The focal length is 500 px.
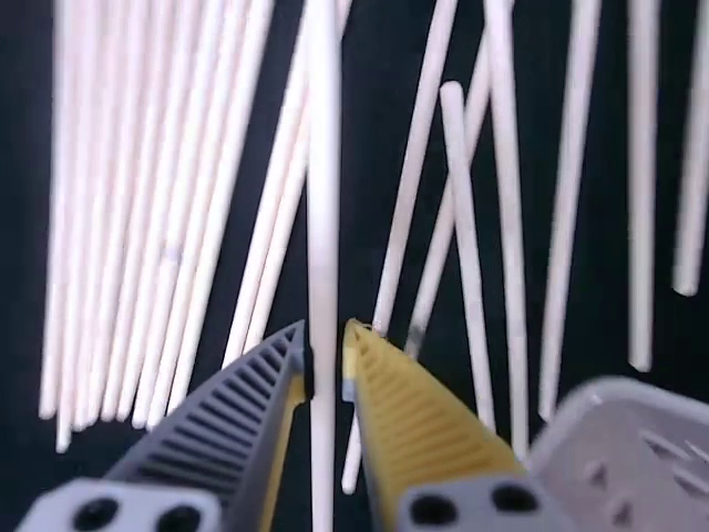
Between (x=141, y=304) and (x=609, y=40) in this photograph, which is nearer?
(x=609, y=40)

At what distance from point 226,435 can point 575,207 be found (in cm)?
11.9

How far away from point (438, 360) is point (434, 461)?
93 millimetres

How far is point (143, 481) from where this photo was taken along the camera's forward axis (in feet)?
0.260

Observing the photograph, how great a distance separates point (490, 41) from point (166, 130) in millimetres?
88

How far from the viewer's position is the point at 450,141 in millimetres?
138

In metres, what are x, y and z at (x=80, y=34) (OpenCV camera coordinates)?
(-0.066, -0.057, 0.128)

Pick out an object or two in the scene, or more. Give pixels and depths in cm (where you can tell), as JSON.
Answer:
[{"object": "basket", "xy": [632, 444], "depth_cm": 16.2}, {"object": "chopstick", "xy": [322, 166]}]

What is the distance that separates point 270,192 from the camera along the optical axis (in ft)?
0.475

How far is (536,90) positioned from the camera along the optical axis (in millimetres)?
135

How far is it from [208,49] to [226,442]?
9.5 cm

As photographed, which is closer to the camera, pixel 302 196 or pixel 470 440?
pixel 470 440

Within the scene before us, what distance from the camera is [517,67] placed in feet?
0.441

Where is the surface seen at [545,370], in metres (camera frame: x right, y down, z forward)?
(0.072, 0.039, 0.179)

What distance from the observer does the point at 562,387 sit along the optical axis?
0.184m

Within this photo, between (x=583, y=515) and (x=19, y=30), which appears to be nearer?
(x=19, y=30)

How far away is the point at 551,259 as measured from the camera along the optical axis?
0.161 metres

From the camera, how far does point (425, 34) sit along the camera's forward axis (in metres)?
0.132
